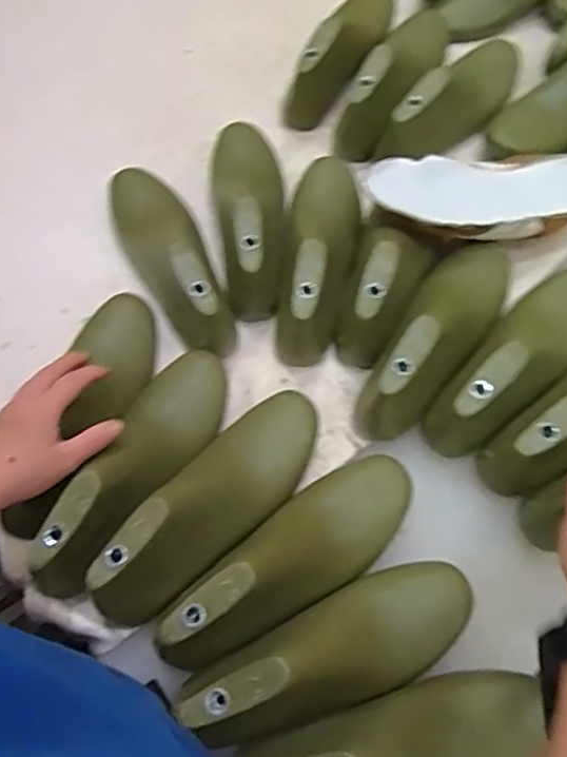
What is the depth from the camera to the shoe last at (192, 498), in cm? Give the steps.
Edge pixels: (96, 606), (316, 411)
Physical size across the view ≈ 24.6 cm
Size in the image = √((316 - 96)² + (606 - 411)²) = 294 px
Focal length ≈ 640 px
Depth = focal length × physical size / size in the image = 640 × 24.6 / 294 = 53.6 cm
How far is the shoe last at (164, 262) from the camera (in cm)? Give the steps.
Edge pixels: (126, 168), (222, 356)
Physical size across the view ≈ 21.4 cm
Size in the image = √((222 - 126)² + (356 - 168)²) = 211 px
Depth = focal length × physical size / size in the image = 640 × 21.4 / 211 = 64.9 cm
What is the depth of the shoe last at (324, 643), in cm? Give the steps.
Edge pixels: (197, 735), (468, 580)
Physical size across the view ≈ 23.5 cm
Size in the image = √((468 - 197)² + (735 - 580)²) = 312 px
Depth = focal length × physical size / size in the image = 640 × 23.5 / 312 = 48.2 cm
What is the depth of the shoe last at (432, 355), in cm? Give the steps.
Edge pixels: (501, 247), (361, 434)
Physical size across the view ≈ 22.1 cm
Size in the image = √((501 - 361)² + (434 - 247)²) = 234 px
Depth = focal length × physical size / size in the image = 640 × 22.1 / 234 = 60.4 cm
